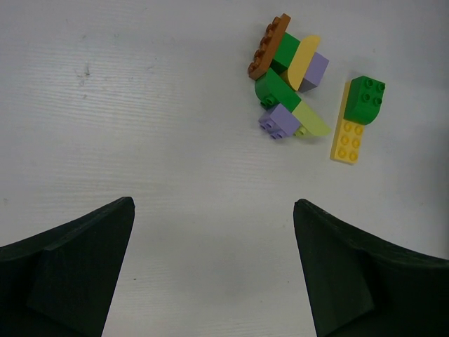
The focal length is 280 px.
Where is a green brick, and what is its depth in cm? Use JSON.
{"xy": [289, 45], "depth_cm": 27.6}
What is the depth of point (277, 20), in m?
0.275
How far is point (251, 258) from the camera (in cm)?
30.9
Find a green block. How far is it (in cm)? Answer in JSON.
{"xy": [363, 103], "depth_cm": 30.3}
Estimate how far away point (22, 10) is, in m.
0.246
